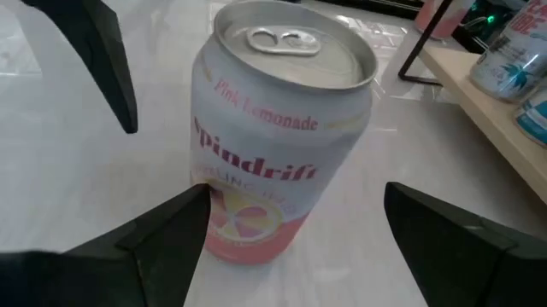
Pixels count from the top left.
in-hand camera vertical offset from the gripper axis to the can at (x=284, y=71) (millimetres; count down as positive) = -50
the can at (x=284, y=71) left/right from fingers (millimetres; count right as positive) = -7
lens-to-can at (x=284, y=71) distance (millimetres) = 78
